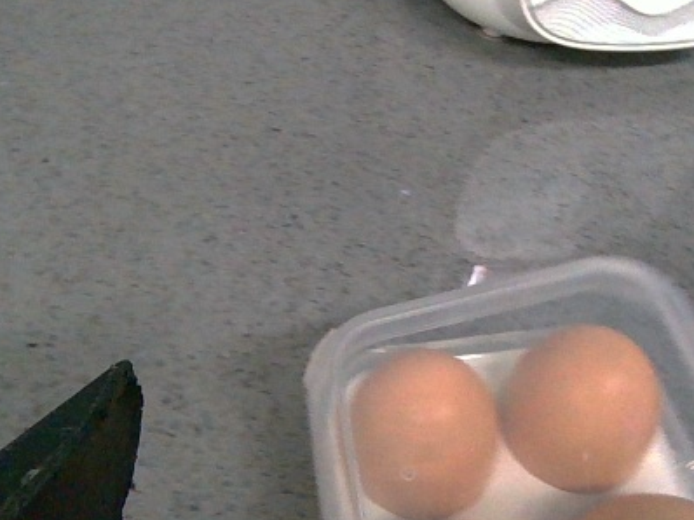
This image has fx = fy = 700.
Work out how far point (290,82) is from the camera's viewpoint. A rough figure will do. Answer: 14 in
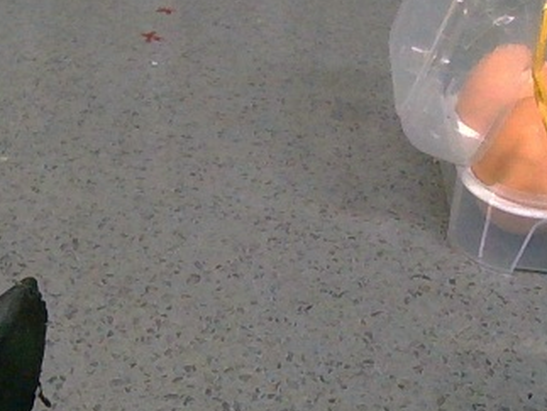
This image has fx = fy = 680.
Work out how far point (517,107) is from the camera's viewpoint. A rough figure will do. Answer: 10 in
